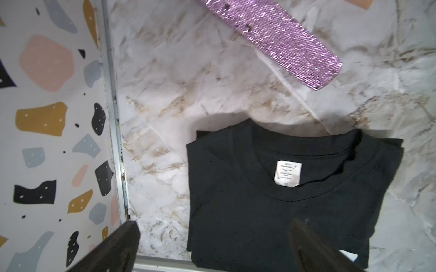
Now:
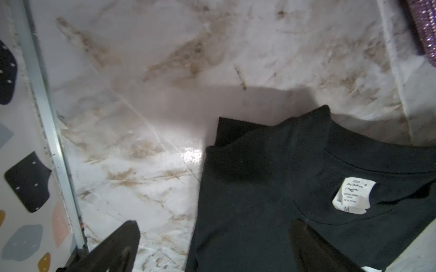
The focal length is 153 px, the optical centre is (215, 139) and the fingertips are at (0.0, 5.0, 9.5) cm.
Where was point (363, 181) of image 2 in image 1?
[293, 164]
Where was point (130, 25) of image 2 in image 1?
[153, 94]
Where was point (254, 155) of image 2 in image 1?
[212, 148]
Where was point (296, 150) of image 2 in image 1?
[236, 144]
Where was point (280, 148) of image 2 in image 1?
[225, 143]
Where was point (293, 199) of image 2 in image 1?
[249, 179]
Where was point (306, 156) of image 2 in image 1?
[244, 148]
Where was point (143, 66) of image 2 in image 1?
[158, 109]
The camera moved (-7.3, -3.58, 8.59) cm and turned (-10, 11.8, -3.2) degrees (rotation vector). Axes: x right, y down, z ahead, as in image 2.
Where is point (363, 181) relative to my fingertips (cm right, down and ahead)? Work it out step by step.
Match in image 1: (293, 164)
Lens distortion: small
Without the rotation = (293, 164) rotated by (10, -11.8, 3.2) degrees = (255, 139)
Disparity in x = 255 - 363 = -108 px
Pixels from centre = 255 - 215 = 40 px
Depth = (focal length * move right - pixels from centre * move ahead) / disparity = (153 * (-7.3) - 40 * 8.59) / (-108) = (-1116.9 - 343.6) / (-108) = -1460.5 / (-108) = 13.5 cm
Right of the camera ~ 13.1 cm
Down from the camera ~ 3.4 cm
Offset = (right, down, depth) - fingertips = (13.1, 3.4, 13.5) - (0.0, 5.0, 9.5) = (13.1, -1.6, 4.0) cm
Is that point where the fingertips would close? no
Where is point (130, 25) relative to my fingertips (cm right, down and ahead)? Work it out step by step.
Match in image 1: (153, 94)
Lens distortion: small, but non-square pixels can throw off triangulation
Estimated depth ~ 9.5 cm
Right of the camera ~ -5.3 cm
Down from the camera ~ -6.6 cm
Offset = (right, down, depth) - fingertips = (-5.3, -6.6, 9.5) - (0.0, 5.0, 9.5) = (-5.3, -11.6, 0.0) cm
Is that point where the fingertips would close? no
